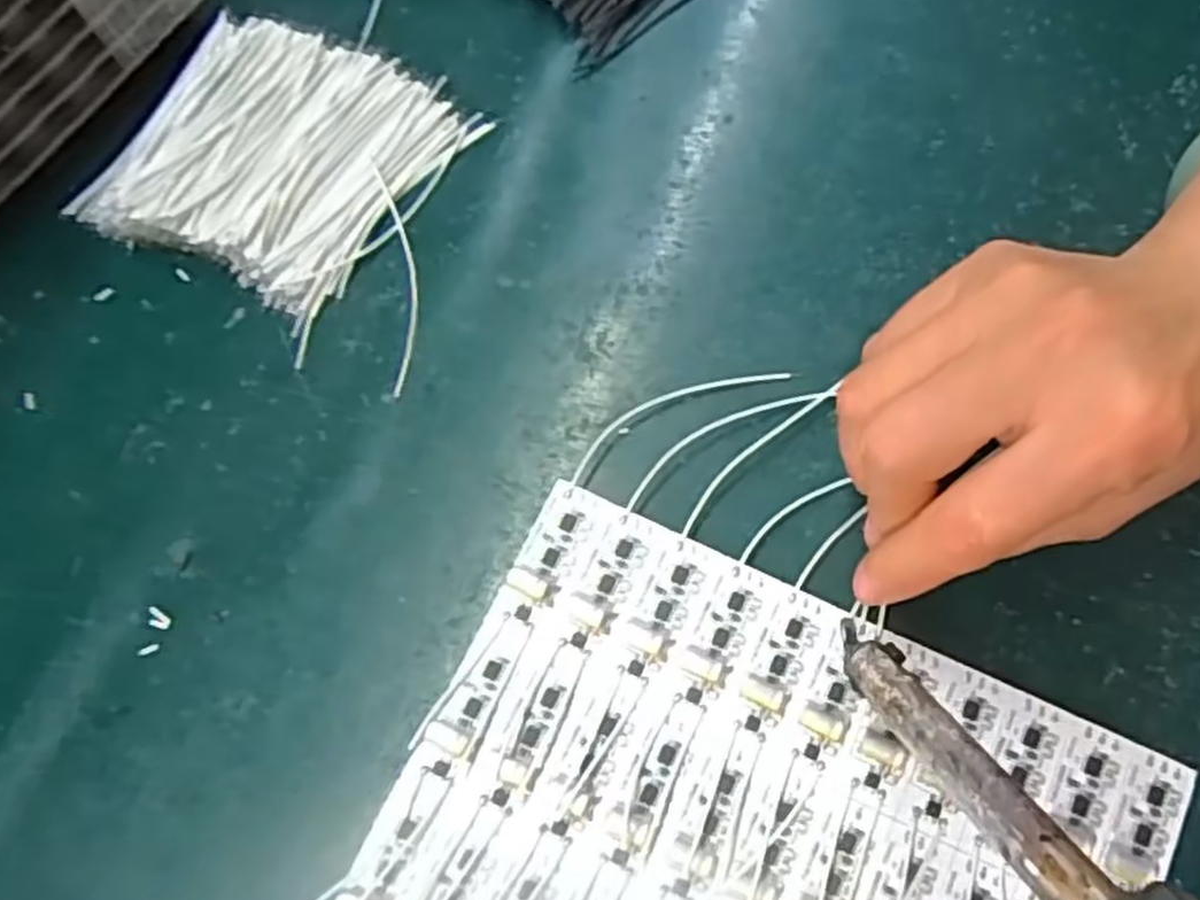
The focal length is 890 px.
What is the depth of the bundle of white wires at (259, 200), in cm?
28.9
